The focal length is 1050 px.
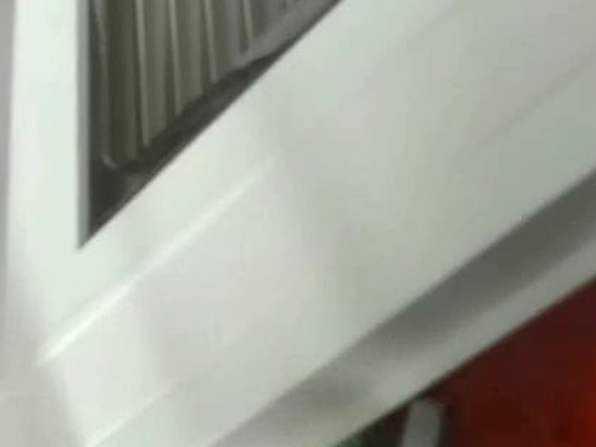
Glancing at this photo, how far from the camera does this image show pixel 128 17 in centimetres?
25.1

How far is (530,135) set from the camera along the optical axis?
0.13 metres

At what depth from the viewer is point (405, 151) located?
15.3 cm

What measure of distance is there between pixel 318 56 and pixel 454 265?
0.175 ft

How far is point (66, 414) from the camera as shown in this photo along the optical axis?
0.667ft

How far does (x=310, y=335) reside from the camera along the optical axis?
0.518 ft

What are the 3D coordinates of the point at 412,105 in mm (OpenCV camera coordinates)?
(17, -17, 155)

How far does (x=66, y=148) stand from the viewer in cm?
24.6

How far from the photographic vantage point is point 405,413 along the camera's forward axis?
154 mm

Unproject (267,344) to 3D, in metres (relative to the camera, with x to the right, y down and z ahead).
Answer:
(-0.004, 0.019, 0.166)

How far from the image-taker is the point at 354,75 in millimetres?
168

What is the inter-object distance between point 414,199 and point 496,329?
2.2 cm

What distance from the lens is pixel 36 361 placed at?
220 mm

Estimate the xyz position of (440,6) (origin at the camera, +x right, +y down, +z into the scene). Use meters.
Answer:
(0.021, -0.032, 0.156)

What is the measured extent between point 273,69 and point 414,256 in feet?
0.18
